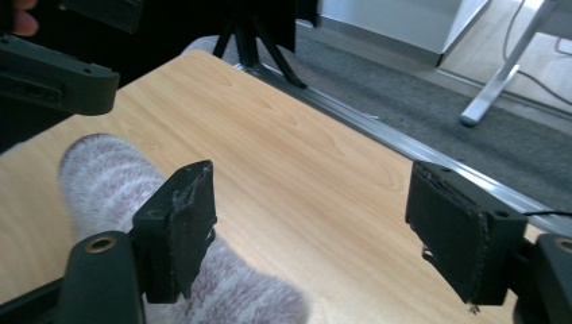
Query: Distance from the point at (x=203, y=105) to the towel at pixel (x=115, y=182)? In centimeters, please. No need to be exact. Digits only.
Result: 34
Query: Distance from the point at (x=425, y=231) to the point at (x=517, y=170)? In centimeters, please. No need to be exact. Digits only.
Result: 130
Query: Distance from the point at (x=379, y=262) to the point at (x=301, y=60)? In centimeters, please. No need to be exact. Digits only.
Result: 146
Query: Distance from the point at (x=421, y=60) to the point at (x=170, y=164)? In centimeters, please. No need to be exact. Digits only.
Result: 149
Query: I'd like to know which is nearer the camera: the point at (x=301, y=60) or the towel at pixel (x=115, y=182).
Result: towel at pixel (x=115, y=182)
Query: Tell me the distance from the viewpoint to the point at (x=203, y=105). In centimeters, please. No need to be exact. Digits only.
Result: 46
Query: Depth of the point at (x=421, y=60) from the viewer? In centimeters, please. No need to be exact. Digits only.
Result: 150
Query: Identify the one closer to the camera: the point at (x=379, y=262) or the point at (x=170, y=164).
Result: point at (x=379, y=262)
